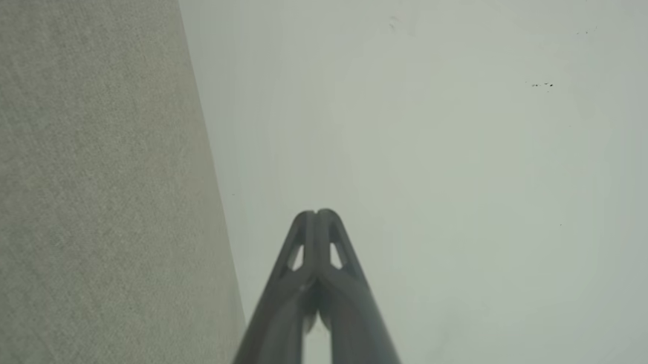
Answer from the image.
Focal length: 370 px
camera range to the spot at pixel <625, 290> - 83 centimeters
real distance the spot at pixel <581, 295> to the spot at pixel <414, 257> - 46 centimeters
more remote of the spot at pixel <414, 257> and the spot at pixel <477, 150> - The spot at pixel <414, 257>
the spot at pixel <275, 202> observed depth - 73 centimeters
